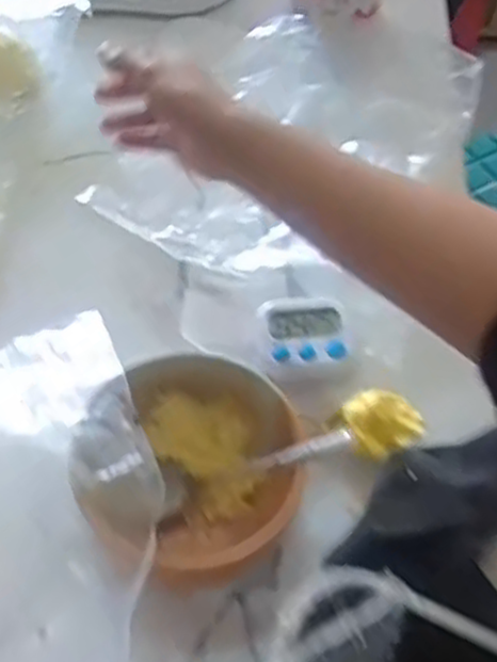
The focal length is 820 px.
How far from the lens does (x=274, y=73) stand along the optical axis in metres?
0.70

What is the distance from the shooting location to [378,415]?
525 mm

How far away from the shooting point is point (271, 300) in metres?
0.61

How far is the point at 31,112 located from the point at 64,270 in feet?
0.52

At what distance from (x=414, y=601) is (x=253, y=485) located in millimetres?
149

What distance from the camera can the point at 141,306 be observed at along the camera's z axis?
0.60 meters

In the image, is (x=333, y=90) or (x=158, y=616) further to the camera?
(x=333, y=90)

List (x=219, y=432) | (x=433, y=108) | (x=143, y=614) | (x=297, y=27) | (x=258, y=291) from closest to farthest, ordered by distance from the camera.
(x=143, y=614) → (x=219, y=432) → (x=258, y=291) → (x=433, y=108) → (x=297, y=27)

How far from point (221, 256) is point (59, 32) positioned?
0.884 feet

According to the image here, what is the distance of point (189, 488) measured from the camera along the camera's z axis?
1.639 ft

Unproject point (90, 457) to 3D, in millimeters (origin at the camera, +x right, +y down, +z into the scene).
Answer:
(-87, 69, 452)

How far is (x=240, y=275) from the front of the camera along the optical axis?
0.61m

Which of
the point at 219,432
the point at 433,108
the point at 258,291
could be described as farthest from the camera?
the point at 433,108

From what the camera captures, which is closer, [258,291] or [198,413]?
[198,413]

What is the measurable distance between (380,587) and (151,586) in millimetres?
148

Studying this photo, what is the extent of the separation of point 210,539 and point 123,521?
73 millimetres

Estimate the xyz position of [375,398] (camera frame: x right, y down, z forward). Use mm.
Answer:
(81, 42, 530)

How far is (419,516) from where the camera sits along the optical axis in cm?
46.8

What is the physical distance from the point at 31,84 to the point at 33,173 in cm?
8.3

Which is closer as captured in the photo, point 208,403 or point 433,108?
point 208,403

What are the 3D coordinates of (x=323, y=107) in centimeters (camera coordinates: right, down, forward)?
(6.5, -19.6, 71.1)

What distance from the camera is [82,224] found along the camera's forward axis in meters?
0.64

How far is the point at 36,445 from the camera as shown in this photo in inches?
18.22
